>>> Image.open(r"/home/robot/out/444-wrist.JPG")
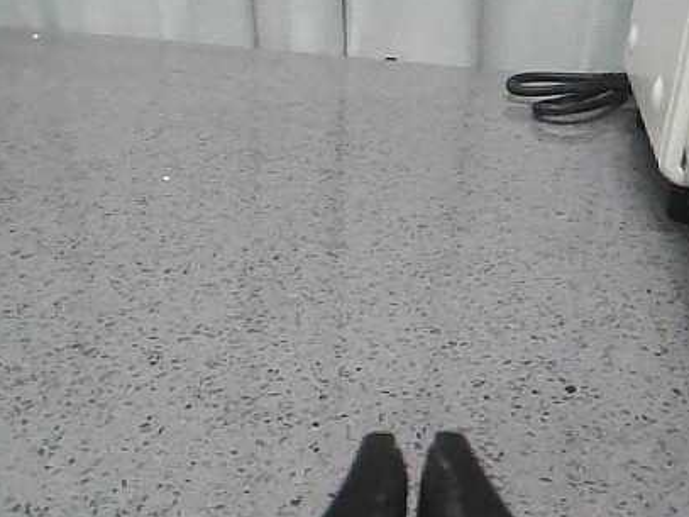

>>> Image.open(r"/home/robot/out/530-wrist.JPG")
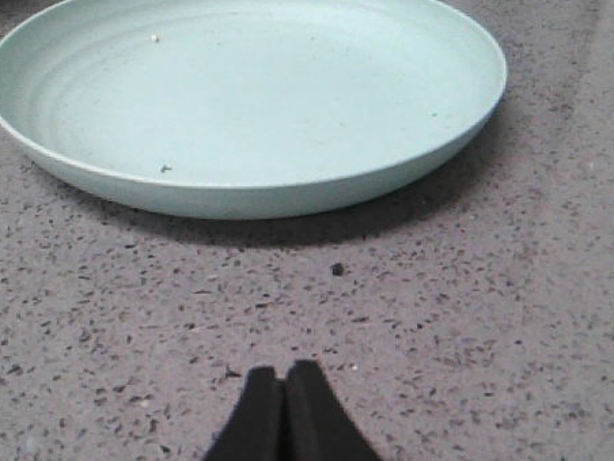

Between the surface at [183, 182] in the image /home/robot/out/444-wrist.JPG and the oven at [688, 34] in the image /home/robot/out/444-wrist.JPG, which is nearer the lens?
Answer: The oven at [688, 34] in the image /home/robot/out/444-wrist.JPG
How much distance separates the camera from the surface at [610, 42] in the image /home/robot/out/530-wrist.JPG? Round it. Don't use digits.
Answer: Thirty-five centimetres
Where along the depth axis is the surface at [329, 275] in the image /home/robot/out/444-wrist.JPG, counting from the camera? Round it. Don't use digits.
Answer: Thirty-five centimetres
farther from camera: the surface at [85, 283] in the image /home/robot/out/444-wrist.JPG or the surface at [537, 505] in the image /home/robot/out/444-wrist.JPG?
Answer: The surface at [85, 283] in the image /home/robot/out/444-wrist.JPG
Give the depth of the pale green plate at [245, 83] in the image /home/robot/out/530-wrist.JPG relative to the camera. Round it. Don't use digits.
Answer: Thirty centimetres
